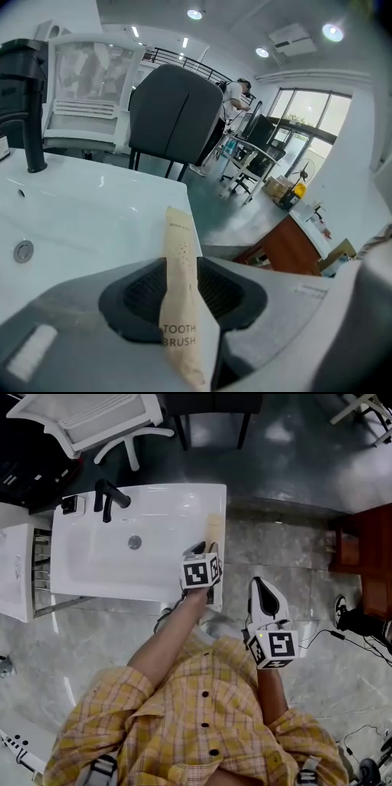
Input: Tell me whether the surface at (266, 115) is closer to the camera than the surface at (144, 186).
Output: No
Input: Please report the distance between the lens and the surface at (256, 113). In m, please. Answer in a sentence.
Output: The distance from the camera to the surface at (256, 113) is 1.08 m.
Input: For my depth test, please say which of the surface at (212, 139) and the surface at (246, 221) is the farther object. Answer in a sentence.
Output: Between the surface at (212, 139) and the surface at (246, 221), the greater distance from the camera belongs to the surface at (212, 139).
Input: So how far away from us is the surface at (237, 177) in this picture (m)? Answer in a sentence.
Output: In this image, the depth of the surface at (237, 177) is roughly 1.42 m.
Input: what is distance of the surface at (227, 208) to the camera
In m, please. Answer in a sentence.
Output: From the lens, the surface at (227, 208) is about 1.37 m away.
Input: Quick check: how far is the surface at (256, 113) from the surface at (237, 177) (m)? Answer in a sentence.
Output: Taking depth into account, the surface at (256, 113) and the surface at (237, 177) are 0.78 m apart.
